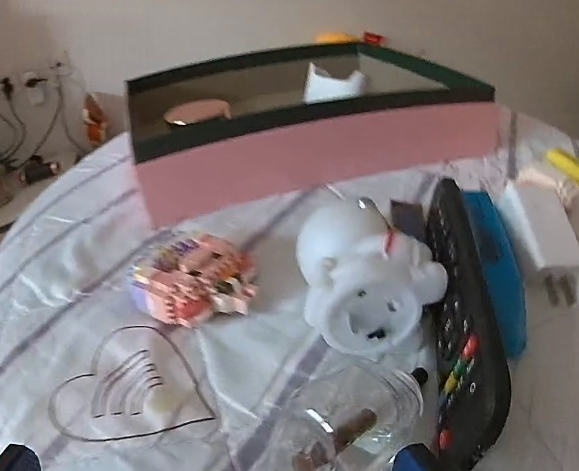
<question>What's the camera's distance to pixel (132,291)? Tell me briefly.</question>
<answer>That's 7.4 in.</answer>
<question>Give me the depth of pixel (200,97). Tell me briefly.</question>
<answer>That's 17.7 in.</answer>
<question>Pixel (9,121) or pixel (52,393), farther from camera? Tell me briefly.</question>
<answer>I think pixel (9,121).</answer>
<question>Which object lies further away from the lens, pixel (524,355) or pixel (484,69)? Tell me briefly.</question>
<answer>Pixel (484,69) sits farther back.</answer>
